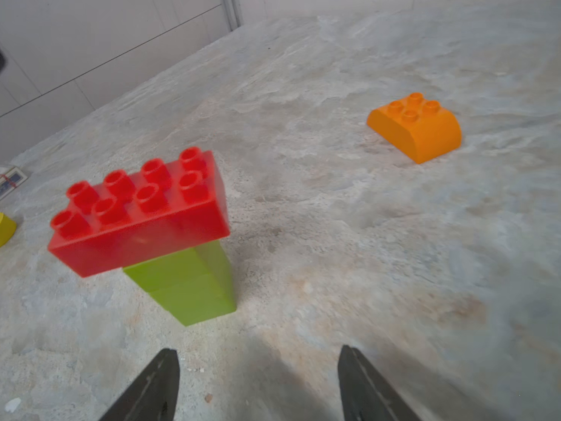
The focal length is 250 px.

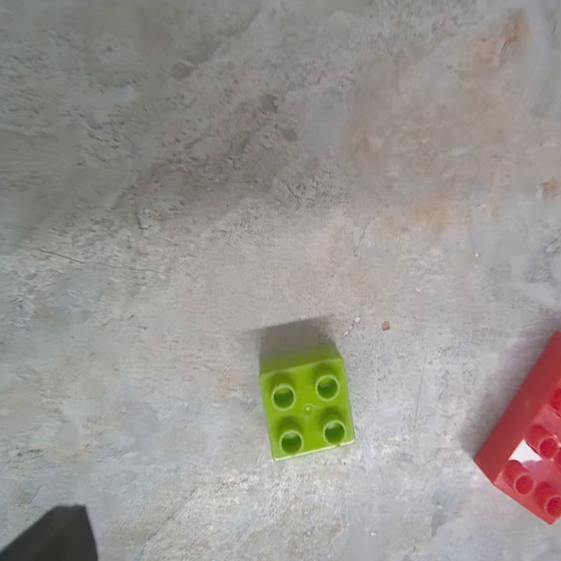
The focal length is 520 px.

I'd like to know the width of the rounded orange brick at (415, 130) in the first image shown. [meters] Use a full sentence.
The estimated width of the rounded orange brick at (415, 130) in the first image shown is 0.053 m.
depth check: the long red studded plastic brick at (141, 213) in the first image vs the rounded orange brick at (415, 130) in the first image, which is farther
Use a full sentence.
Comparing the rounded orange brick at (415, 130) in the first image and the long red studded plastic brick at (141, 213) in the first image, the more distant object is the rounded orange brick.
